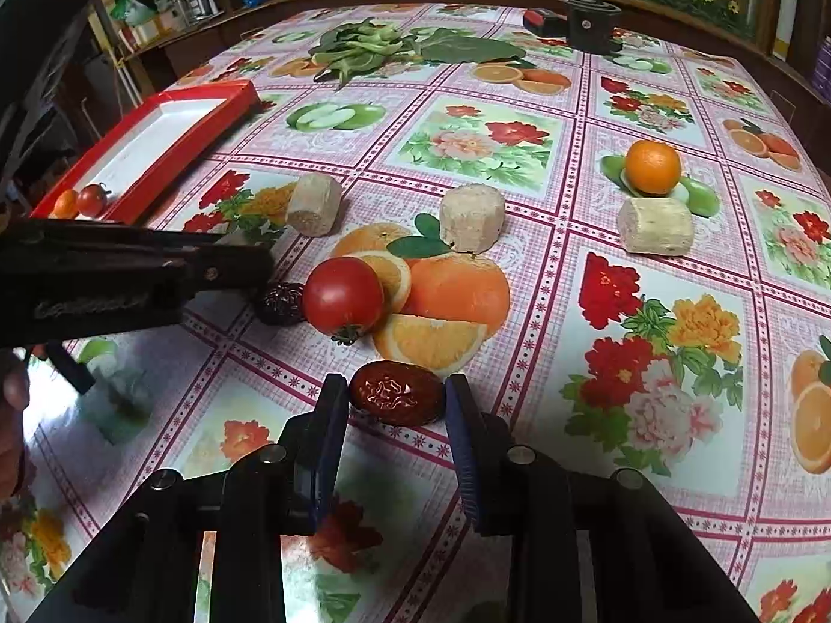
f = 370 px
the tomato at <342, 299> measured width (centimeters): 3
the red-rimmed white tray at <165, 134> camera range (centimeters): 32
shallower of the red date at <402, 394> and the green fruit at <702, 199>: red date
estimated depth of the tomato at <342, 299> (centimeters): 13
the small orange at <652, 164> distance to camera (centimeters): 16
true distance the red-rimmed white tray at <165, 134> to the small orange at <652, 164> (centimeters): 44
